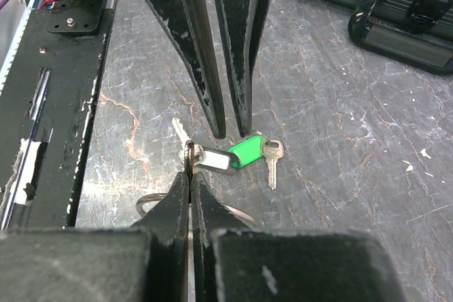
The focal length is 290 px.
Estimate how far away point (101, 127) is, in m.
0.317
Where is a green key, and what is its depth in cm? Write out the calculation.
Location: (246, 150)
Edges: (242, 141), (252, 161)
Span in the image = sqrt((252 - 242)^2 + (161 - 141)^2) = 22 px
Real span: about 2.2 cm
Distance = focal length * real span / span in the image = 290 * 2.2 / 22 = 29.0 cm
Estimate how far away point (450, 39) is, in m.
0.318
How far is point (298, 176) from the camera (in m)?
0.283
